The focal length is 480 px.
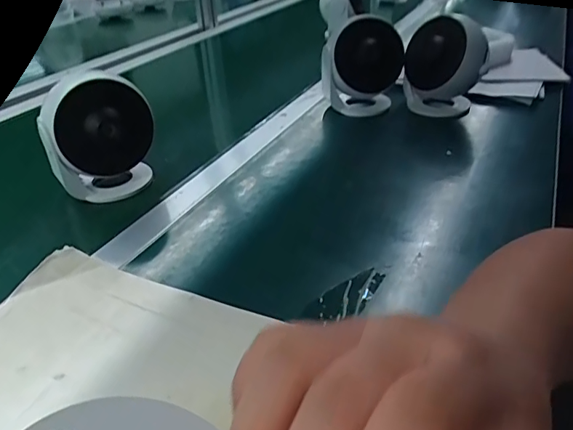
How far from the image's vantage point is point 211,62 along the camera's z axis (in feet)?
4.476

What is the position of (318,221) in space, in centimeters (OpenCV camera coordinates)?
(3.2, 0.7, 47.7)

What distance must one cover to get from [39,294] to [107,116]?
0.207 m

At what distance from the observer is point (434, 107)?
2.392 ft

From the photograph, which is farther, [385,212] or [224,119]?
[224,119]

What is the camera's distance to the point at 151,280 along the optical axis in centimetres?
42.0

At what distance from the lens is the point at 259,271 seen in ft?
1.371

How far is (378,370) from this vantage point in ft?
0.387

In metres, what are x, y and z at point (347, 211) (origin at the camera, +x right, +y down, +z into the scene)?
(0.064, -0.003, 0.493)

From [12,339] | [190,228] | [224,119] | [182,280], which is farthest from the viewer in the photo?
[224,119]

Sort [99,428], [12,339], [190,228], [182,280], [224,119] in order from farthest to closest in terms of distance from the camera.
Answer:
1. [224,119]
2. [190,228]
3. [182,280]
4. [12,339]
5. [99,428]

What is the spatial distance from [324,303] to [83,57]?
1593 millimetres

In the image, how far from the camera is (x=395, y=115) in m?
0.781

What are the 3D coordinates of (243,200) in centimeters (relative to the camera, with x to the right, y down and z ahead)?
(-4.7, -1.6, 53.0)

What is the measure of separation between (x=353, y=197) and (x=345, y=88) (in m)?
0.258

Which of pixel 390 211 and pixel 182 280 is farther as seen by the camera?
pixel 390 211

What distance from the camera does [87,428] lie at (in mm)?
153

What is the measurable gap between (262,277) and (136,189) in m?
0.234

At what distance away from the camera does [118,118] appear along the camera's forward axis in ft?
1.706

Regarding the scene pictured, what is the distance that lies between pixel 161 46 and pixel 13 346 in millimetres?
1182

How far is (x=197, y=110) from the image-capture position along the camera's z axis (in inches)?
57.13

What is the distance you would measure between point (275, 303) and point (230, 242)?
0.104 meters

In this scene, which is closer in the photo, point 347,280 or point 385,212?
point 347,280
